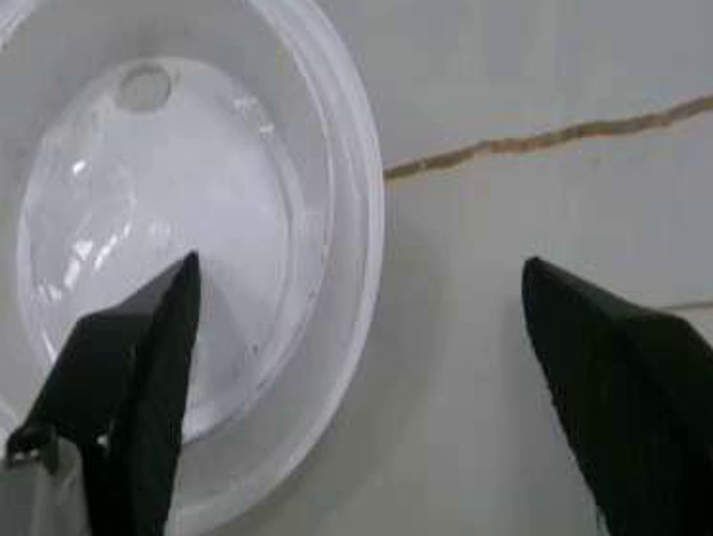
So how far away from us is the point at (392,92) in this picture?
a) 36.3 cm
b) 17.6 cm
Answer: b
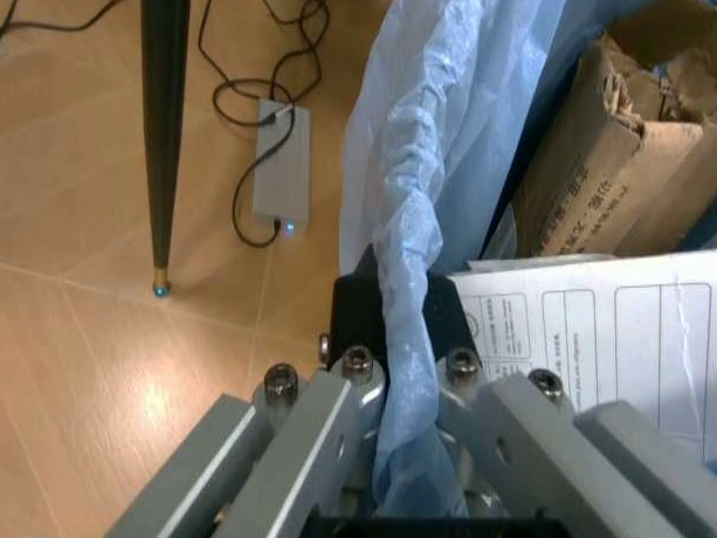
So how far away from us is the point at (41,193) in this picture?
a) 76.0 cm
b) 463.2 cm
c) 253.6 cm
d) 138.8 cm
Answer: a
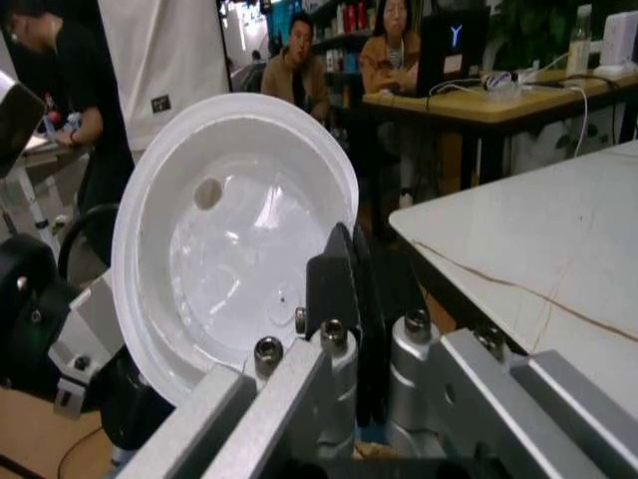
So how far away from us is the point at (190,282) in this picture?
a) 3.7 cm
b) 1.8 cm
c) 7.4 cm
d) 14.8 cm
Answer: d
